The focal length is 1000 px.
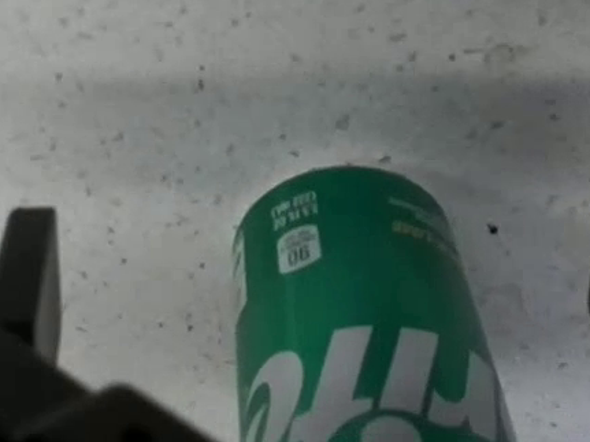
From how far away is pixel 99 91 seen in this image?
231mm

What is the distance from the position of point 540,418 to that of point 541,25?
136 mm

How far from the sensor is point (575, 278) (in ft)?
0.920

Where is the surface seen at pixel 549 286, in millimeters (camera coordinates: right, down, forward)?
(66, 17, 282)

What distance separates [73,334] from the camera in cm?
28.3

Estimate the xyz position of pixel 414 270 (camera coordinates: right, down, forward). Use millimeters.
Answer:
(25, 10, 227)

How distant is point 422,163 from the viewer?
0.252m

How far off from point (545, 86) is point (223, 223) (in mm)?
84

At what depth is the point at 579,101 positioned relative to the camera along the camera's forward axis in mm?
243

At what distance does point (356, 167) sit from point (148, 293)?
0.224ft

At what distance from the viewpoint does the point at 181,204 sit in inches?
10.05

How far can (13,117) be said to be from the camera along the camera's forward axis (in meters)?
0.234

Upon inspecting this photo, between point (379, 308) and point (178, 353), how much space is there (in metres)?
0.093

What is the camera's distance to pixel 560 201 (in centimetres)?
26.3

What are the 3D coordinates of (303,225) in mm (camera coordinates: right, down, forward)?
(1, 1, 238)

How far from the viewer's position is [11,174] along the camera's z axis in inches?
9.64

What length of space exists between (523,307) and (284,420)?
4.27 inches
